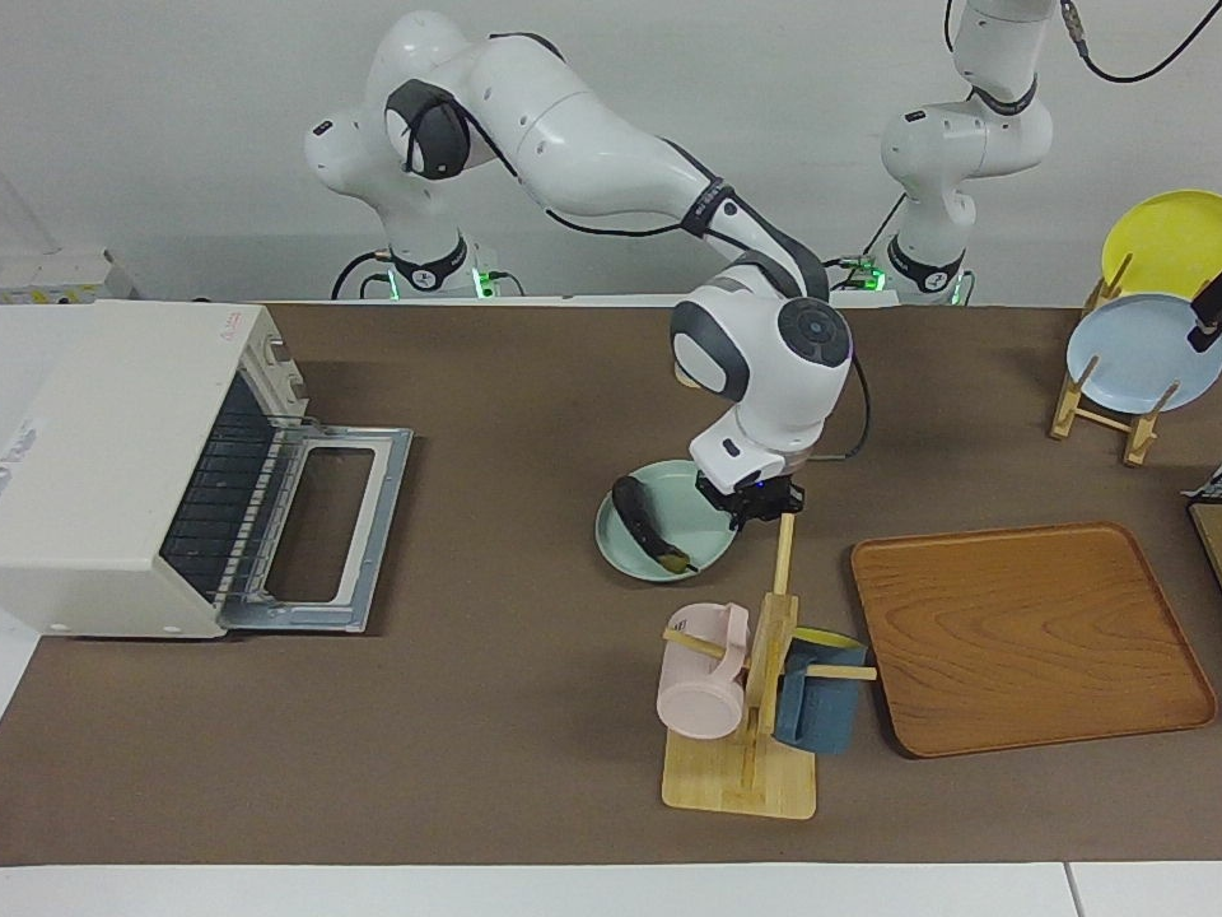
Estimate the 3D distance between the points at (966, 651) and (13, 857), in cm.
101.8
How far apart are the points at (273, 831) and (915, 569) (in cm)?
76.8
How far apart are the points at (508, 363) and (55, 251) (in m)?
1.416
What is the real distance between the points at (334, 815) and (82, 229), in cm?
166.9
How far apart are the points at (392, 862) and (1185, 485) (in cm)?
108.4
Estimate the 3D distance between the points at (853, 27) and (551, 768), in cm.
141.9
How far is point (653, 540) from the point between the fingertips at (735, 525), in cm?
10.3
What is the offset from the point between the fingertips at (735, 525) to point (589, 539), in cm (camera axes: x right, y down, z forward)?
-18.3, 2.1, 3.3
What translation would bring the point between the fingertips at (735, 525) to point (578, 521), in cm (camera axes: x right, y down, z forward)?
-19.9, -0.1, 4.9
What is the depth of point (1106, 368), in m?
1.085
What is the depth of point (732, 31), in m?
1.501
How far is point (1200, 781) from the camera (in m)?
0.841
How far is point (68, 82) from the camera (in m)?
1.532
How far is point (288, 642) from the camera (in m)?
0.909
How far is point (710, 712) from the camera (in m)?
0.690
